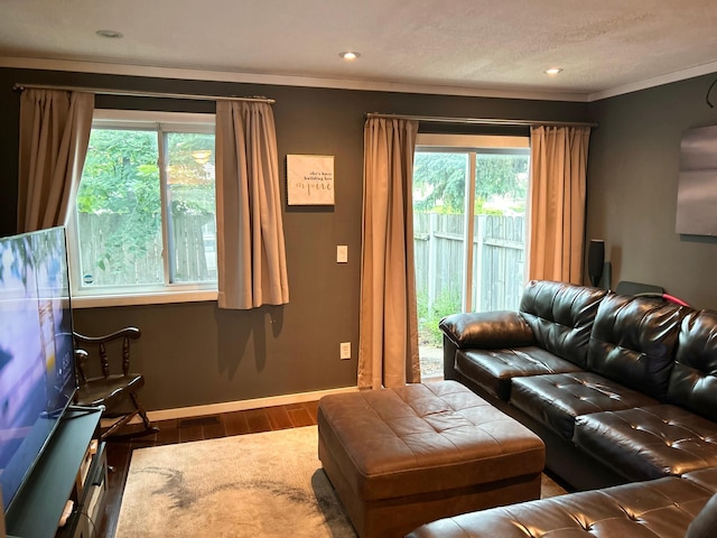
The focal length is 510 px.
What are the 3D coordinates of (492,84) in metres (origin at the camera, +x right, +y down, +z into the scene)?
(1.02, -1.41, 3.90)

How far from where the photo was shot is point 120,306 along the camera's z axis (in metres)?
3.41

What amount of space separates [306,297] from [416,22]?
6.72ft

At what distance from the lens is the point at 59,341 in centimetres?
231

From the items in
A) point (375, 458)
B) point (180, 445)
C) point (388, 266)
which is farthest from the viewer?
point (388, 266)

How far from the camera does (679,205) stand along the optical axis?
11.4 ft

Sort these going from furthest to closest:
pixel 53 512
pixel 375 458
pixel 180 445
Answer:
pixel 180 445, pixel 375 458, pixel 53 512

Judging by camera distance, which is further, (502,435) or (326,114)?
(326,114)

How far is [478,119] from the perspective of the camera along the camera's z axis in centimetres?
400

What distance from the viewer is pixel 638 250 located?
3912 millimetres

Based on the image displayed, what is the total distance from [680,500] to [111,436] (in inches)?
122

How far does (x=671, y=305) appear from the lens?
9.15ft

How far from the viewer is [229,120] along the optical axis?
11.3ft

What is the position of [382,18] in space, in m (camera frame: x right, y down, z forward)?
(0.11, -1.19, 2.44)

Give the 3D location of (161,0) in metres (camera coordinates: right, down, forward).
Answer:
(-0.85, -1.16, 2.21)

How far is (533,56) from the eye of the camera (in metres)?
3.11

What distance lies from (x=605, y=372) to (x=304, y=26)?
2.50 metres

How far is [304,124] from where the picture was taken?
367 centimetres

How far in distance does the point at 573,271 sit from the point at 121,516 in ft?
12.2

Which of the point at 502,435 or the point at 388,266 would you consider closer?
the point at 502,435

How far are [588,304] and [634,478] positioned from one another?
1352mm

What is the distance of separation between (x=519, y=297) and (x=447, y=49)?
2336mm
